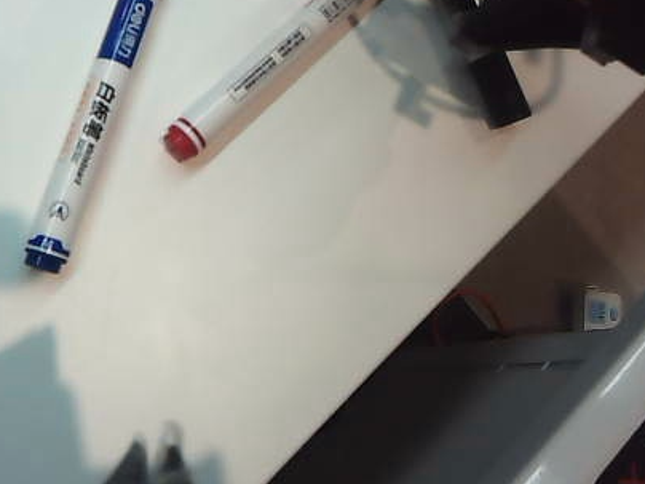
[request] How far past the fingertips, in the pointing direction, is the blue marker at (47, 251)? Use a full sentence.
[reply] The approach-axis offset between the TCP and the blue marker at (47, 251) is 0.143 metres.
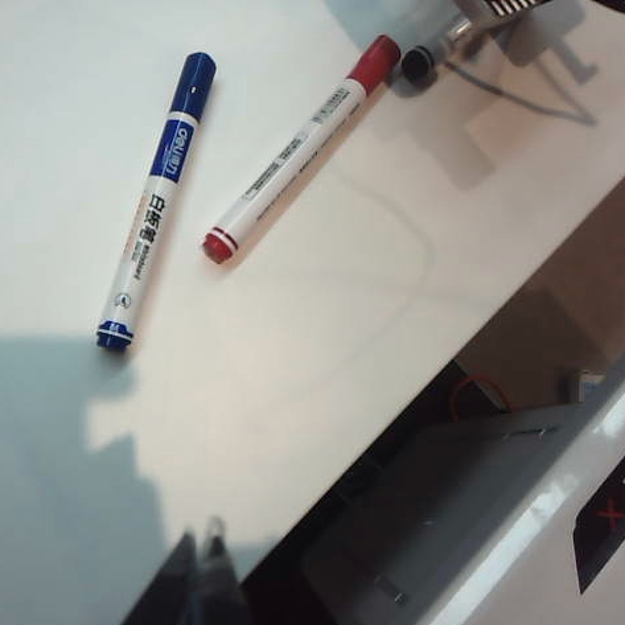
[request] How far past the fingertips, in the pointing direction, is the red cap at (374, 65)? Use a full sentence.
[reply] The approach-axis offset between the TCP and the red cap at (374, 65) is 0.259 metres.
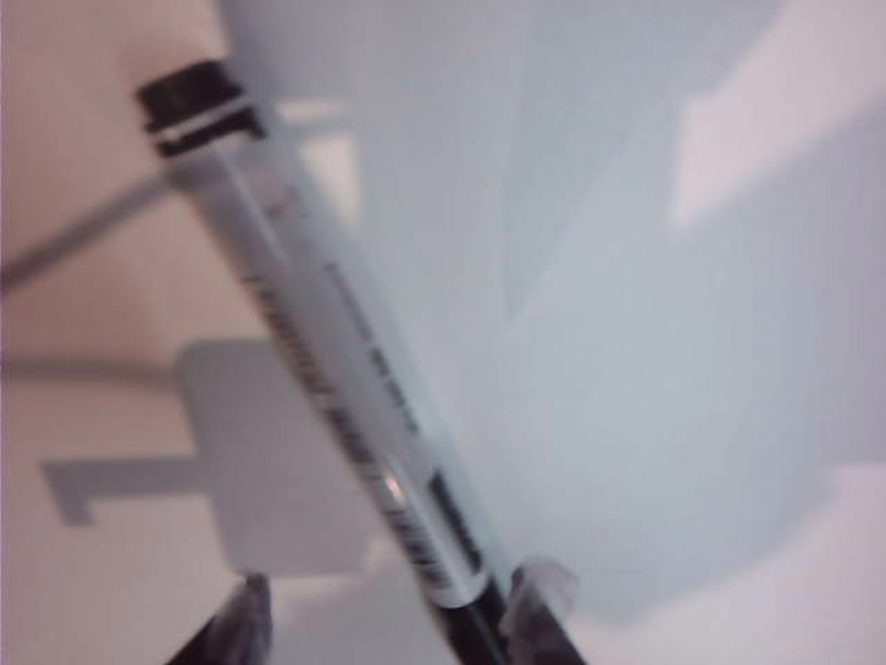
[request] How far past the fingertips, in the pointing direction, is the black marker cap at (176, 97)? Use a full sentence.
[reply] The approach-axis offset between the TCP and the black marker cap at (176, 97) is 0.038 metres.
